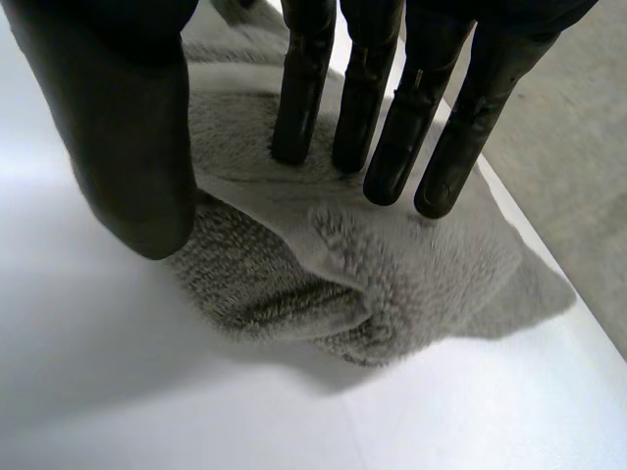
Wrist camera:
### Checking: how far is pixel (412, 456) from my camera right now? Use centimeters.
~22.0 cm.

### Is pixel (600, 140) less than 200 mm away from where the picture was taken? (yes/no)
No.

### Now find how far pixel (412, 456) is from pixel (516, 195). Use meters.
~0.528 m.

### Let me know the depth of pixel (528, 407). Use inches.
~11.7 in.

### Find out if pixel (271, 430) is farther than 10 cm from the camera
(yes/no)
Yes.

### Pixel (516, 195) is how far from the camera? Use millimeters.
~629 mm.

